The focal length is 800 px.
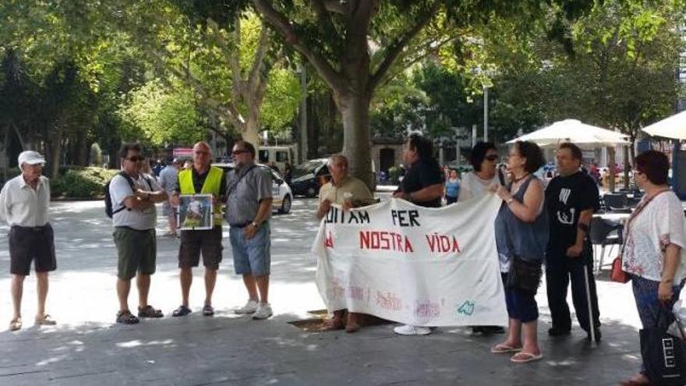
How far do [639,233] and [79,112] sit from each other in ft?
129

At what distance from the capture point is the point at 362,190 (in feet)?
25.6

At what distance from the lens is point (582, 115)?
32812 mm

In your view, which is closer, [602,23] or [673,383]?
[673,383]

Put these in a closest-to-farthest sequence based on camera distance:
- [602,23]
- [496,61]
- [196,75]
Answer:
1. [602,23]
2. [496,61]
3. [196,75]

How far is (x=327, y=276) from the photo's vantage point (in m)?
7.99

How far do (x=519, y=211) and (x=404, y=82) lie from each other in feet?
115

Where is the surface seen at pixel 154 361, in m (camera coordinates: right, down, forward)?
(-1.53, 1.37, 6.49)

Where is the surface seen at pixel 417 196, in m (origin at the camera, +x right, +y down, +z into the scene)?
(0.69, 0.03, 7.34)

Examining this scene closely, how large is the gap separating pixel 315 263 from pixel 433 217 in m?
5.89

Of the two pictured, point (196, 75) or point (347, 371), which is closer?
point (347, 371)

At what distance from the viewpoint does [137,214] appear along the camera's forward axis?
8.05m

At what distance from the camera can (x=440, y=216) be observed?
7121mm

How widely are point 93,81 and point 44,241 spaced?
63.2 feet

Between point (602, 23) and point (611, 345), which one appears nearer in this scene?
point (611, 345)

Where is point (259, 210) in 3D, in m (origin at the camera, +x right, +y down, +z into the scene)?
(-0.84, 0.17, 8.05)

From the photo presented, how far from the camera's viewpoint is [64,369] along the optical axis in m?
6.27

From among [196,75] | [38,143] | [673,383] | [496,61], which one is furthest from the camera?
[38,143]

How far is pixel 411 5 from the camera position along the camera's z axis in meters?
9.87

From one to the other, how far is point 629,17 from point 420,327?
6.68m

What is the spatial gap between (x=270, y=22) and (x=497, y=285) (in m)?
4.13

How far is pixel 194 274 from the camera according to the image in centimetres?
1152

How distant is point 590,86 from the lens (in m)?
32.1
